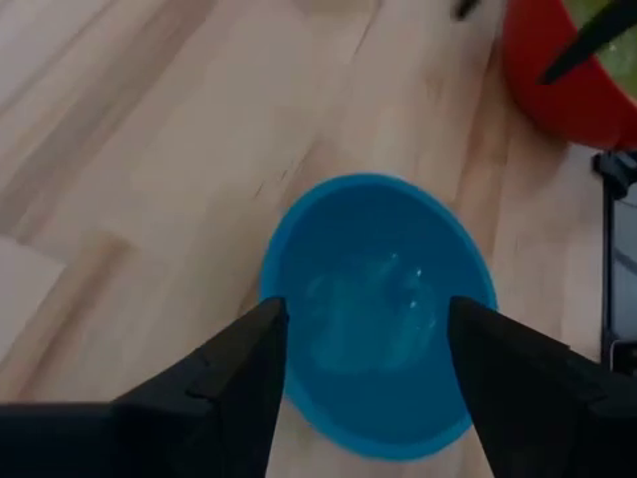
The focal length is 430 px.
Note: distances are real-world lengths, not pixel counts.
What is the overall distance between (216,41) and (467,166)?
0.795ft

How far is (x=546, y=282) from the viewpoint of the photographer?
0.398m

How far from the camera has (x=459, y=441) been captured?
0.299m

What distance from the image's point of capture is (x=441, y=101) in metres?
0.412

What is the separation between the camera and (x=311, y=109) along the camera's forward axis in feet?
1.105

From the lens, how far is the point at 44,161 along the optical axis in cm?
24.2

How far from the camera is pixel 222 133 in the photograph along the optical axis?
296 millimetres

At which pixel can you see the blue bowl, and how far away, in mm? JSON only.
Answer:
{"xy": [370, 315], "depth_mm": 292}

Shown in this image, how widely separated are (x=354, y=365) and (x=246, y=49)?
9.58 inches

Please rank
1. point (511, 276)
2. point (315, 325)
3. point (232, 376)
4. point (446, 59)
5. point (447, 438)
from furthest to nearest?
point (446, 59)
point (511, 276)
point (315, 325)
point (447, 438)
point (232, 376)

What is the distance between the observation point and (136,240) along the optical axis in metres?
0.250

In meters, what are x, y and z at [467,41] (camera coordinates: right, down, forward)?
(0.164, -0.217, 0.465)

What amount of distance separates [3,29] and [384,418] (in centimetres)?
30.9

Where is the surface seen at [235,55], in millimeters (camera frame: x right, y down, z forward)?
(-61, -136, 321)

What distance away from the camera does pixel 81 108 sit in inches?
10.23

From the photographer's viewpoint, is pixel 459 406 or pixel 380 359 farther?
pixel 380 359

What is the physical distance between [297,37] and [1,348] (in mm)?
294
